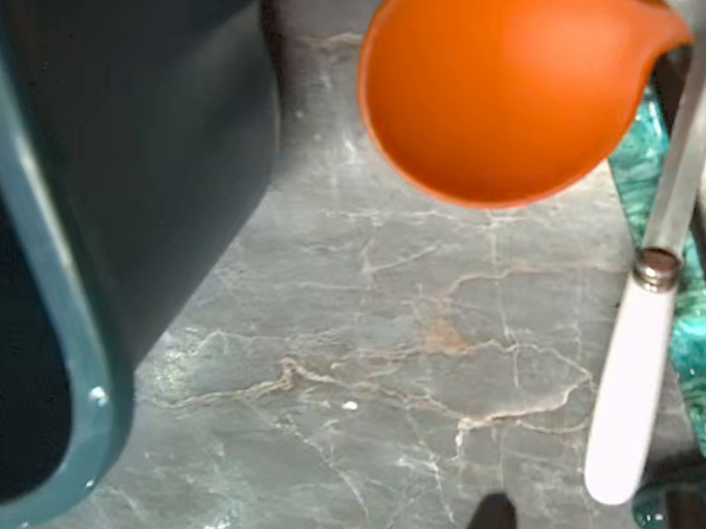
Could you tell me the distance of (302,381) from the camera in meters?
0.205

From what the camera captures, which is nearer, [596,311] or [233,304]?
[596,311]

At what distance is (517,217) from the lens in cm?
14.5

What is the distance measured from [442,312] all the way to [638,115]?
0.074 metres

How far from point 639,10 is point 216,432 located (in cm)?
17.7

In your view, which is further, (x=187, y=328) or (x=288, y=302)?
(x=187, y=328)

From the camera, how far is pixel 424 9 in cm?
9.9

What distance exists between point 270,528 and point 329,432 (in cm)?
5.4

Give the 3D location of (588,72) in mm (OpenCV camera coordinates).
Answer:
(35, -27, 101)

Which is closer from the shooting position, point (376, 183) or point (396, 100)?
point (396, 100)

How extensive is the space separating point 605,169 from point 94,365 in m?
0.086

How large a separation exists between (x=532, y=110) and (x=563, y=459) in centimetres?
10.8

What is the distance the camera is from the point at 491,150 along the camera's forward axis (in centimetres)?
10.9

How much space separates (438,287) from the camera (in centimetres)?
16.6

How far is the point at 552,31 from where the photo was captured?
3.90 inches

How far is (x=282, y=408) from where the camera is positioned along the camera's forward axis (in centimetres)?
21.5

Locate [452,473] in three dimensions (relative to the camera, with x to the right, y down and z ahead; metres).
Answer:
(0.028, 0.053, 0.204)

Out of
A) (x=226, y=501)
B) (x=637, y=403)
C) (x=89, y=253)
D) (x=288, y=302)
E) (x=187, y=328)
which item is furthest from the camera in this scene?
(x=226, y=501)

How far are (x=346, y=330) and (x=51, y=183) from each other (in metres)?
0.105

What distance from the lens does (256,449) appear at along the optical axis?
0.757 ft

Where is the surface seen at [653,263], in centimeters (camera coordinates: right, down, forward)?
(5.2, 0.1, 11.7)

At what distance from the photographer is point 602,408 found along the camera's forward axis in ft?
0.495

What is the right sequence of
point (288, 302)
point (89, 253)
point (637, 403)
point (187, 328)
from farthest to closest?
point (187, 328)
point (288, 302)
point (637, 403)
point (89, 253)
